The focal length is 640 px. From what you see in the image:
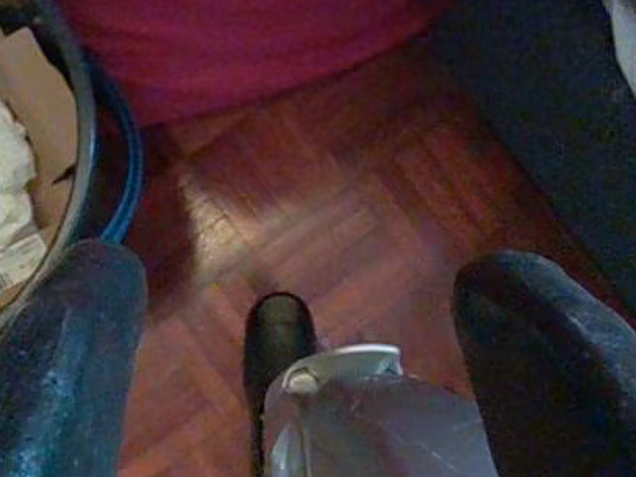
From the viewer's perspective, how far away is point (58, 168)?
0.434m

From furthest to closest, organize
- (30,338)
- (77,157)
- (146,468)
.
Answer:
(146,468) > (77,157) > (30,338)

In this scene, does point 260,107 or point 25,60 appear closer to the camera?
point 25,60

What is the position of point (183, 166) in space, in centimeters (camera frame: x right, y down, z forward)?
(-13.8, -7.3, 63.1)

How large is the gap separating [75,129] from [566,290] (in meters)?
0.397

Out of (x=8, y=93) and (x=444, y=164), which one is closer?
(x=8, y=93)

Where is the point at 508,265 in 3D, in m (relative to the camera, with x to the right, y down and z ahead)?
(0.028, 0.004, 0.095)

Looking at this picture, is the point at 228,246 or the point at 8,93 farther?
the point at 228,246

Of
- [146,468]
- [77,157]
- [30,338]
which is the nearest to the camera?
[30,338]

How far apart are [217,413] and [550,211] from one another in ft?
1.290

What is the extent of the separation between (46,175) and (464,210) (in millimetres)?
409

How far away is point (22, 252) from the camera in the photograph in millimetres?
445

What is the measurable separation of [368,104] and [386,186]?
0.087 metres

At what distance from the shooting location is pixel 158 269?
2.040ft

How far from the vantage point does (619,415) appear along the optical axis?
6.7 cm

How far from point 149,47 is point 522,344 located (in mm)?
459

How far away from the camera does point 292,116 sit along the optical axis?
0.645m

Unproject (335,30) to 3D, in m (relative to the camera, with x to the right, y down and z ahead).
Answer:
(0.014, -0.187, 0.570)

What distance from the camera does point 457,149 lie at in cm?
65.8

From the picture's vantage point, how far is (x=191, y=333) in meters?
0.620

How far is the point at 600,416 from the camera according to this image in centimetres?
6.9

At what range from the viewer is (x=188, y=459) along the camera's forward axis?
60.7 cm

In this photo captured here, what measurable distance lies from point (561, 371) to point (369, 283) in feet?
1.871
